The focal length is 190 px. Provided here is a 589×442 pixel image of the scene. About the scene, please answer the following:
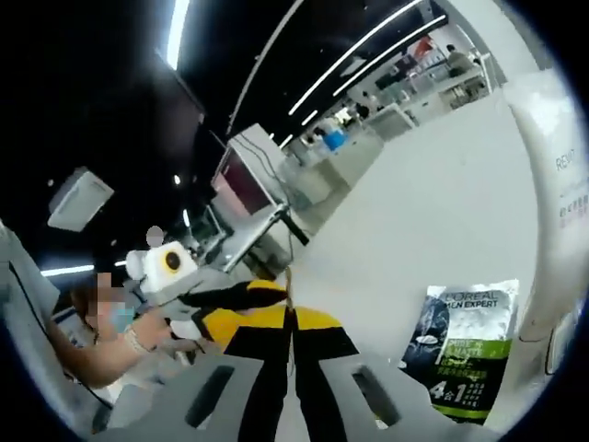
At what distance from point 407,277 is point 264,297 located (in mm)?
189

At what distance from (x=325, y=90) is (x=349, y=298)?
523.7 cm

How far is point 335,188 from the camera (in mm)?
3523

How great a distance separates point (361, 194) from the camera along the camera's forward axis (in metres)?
0.599

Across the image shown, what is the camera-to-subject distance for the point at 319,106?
173.35 inches

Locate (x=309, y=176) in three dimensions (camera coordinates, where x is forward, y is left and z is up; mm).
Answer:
(3525, -342, 843)

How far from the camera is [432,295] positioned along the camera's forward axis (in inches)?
6.72

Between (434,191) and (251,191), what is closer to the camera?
(434,191)

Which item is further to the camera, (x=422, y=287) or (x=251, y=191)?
(x=251, y=191)

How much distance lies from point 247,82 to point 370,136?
2429 mm

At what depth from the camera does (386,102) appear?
3.611 metres

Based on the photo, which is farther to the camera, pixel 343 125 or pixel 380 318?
pixel 343 125

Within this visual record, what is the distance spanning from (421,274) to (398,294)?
4.0 cm

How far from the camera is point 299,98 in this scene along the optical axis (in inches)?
168.98

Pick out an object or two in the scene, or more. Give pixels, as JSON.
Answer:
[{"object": "tall white bottle", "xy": [557, 203]}]

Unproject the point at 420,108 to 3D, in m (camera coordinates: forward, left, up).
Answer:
(1.493, -1.386, 1.224)

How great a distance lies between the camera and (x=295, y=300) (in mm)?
376

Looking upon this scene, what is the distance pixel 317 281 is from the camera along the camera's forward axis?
384mm
